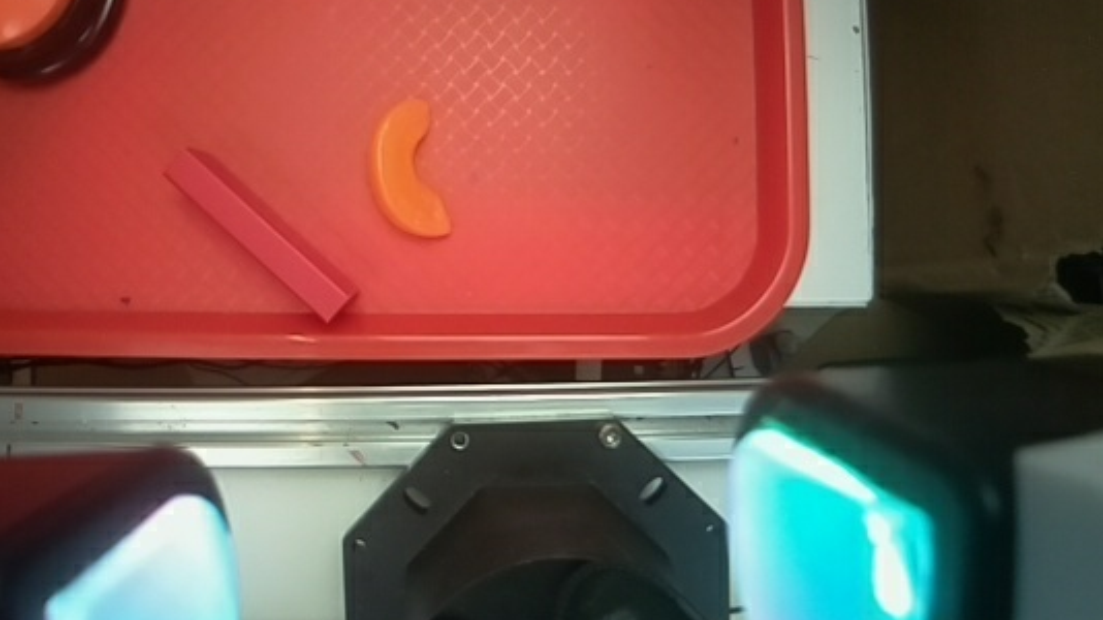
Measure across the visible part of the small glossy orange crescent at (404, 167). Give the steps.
Real size ≈ 5.6 cm
Edge pixels: (394, 108), (417, 237)
Size in pixels = sqrt((417 - 394)^2 + (237 - 108)^2) = 131 px
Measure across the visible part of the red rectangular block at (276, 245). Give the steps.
Real size ≈ 9.0 cm
Edge pixels: (178, 155), (344, 307)
Size in pixels = sqrt((344 - 178)^2 + (307 - 155)^2) = 225 px
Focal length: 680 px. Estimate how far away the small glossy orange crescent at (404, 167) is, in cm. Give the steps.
Distance = focal length * real size / size in pixels = 680 * 5.6 / 131 = 29.1 cm
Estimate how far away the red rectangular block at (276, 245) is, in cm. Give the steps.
Distance = focal length * real size / size in pixels = 680 * 9.0 / 225 = 27.2 cm
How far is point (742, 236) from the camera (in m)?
0.304
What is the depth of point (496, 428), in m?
0.266
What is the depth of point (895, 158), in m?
0.315
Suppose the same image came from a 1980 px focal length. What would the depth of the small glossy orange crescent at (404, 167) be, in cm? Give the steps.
Distance = focal length * real size / size in pixels = 1980 * 5.6 / 131 = 84.6 cm
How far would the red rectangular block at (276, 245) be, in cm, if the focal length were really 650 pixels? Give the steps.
Distance = focal length * real size / size in pixels = 650 * 9.0 / 225 = 26.0 cm
